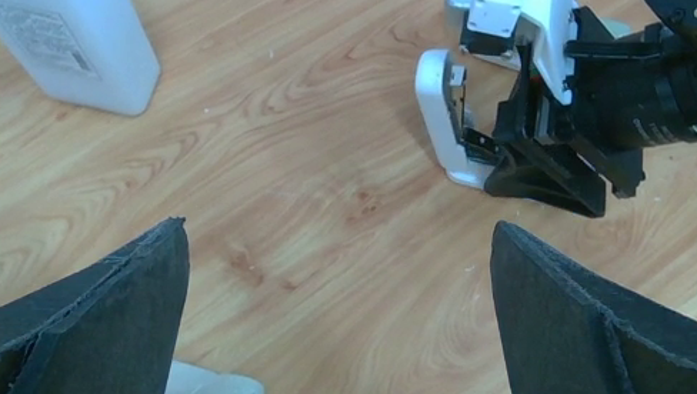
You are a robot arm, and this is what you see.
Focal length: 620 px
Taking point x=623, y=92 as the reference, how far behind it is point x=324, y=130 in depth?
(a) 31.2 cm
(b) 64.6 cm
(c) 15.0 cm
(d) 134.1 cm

(c)

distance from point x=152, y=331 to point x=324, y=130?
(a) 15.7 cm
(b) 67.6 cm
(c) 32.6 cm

(c)

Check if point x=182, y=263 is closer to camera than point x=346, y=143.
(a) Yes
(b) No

(a)

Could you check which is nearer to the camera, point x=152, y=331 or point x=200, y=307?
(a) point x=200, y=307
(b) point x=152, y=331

(b)

